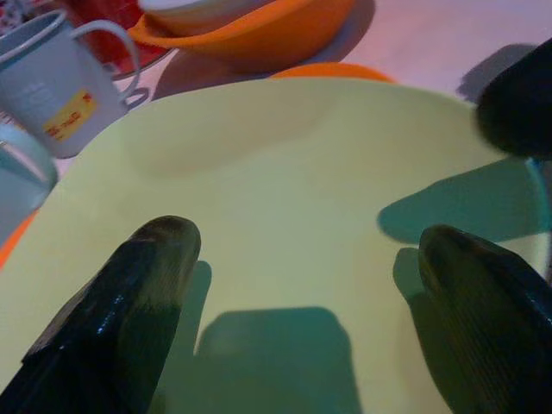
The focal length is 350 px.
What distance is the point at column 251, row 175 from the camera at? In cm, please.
16.4 cm
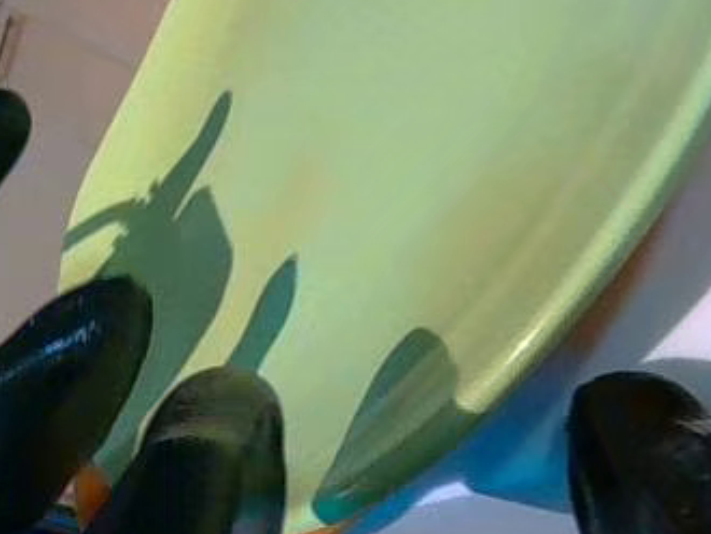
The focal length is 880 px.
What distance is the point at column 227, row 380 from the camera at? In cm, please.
9.9 cm
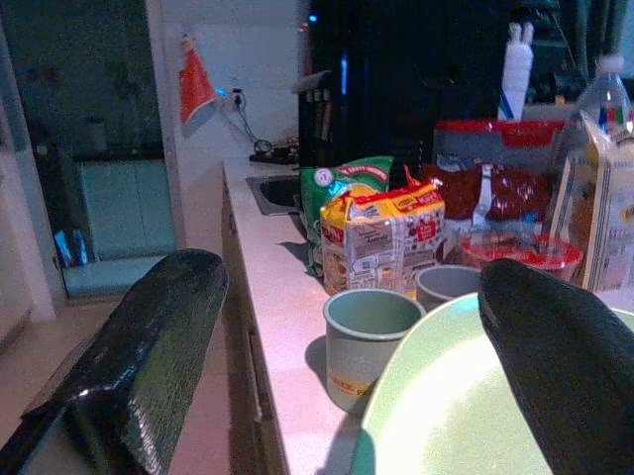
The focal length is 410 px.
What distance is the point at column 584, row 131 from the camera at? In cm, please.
45.3 cm
